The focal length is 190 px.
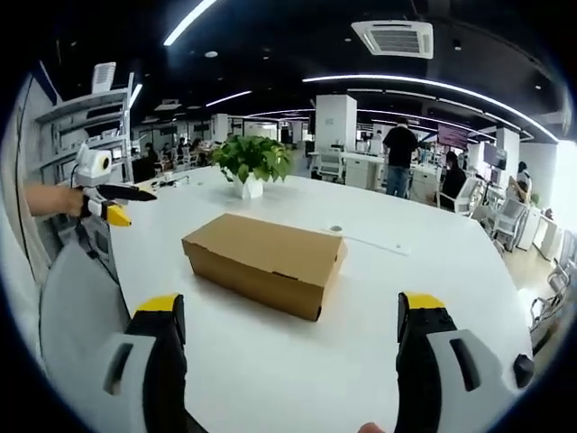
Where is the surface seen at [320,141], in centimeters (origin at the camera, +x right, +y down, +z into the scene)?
(95.6, -218.4, 544.2)

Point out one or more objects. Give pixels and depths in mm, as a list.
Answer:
- potted green plant (254,161): 765 mm

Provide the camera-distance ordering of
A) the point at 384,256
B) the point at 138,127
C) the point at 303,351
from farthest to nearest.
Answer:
the point at 138,127 > the point at 384,256 > the point at 303,351

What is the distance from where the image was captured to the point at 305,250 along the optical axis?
0.33 m

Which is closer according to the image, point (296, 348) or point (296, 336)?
point (296, 348)

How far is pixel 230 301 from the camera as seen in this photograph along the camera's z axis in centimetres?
31.6

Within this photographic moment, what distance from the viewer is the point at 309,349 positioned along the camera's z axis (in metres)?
0.23

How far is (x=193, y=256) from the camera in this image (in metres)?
0.35

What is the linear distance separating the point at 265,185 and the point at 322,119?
506.9 centimetres

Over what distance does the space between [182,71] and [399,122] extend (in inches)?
168.25

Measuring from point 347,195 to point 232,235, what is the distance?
0.73 meters

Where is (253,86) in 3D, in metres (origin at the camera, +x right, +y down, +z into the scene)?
(-0.957, -3.448, 4.272)

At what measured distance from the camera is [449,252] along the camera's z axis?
17.30 inches

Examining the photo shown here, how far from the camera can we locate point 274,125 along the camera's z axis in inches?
229.70

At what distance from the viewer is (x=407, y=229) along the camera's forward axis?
1.958 ft

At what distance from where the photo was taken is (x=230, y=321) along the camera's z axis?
0.27 metres

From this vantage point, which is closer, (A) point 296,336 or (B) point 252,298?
(A) point 296,336

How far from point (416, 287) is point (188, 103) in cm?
698.9
